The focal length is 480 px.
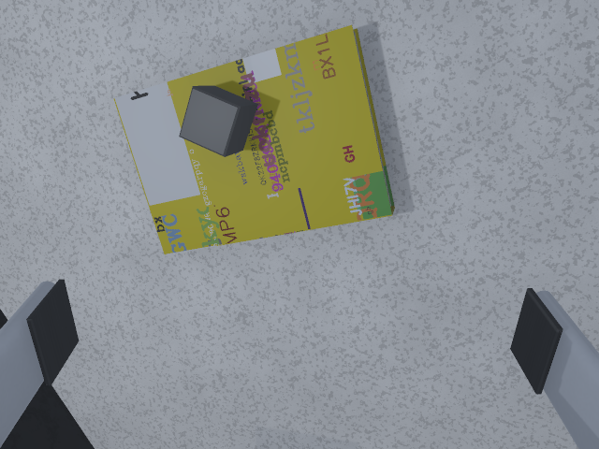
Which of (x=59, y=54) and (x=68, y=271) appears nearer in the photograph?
(x=59, y=54)

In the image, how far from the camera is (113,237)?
1.340 ft

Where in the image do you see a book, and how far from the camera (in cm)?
(283,154), 32.5 cm

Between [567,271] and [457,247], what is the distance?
72 millimetres

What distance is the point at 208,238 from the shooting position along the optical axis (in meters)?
0.358

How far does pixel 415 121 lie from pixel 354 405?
0.231m

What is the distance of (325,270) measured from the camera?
36.5cm

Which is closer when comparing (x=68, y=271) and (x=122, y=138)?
(x=122, y=138)

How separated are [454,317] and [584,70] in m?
0.181

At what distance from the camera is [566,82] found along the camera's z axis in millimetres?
288

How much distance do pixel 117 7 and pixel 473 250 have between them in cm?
30.9

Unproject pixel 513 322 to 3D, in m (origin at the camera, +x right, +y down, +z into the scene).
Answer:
(0.151, 0.069, 0.338)

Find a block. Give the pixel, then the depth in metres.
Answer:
[217,120], 0.295 metres

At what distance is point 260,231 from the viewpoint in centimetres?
34.5

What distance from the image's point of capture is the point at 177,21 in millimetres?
341

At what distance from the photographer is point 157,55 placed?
352mm

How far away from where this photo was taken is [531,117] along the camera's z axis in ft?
0.980

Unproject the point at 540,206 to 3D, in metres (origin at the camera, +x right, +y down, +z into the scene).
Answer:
(0.157, -0.012, 0.312)

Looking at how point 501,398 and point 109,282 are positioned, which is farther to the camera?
point 109,282
